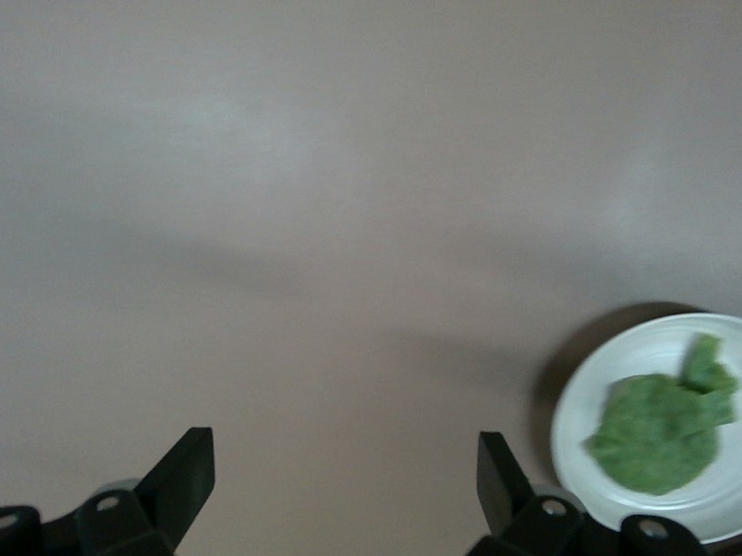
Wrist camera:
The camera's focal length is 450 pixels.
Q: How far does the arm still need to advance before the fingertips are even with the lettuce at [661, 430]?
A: ~18.7 centimetres.
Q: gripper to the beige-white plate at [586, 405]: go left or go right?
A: Right.
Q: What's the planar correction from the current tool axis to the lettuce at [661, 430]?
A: Right 24.0 centimetres / down 7.3 centimetres.
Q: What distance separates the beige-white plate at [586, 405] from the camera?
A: ~36.2 centimetres.
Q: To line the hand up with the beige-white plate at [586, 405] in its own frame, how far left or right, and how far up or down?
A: Right 18.1 centimetres / down 5.5 centimetres.
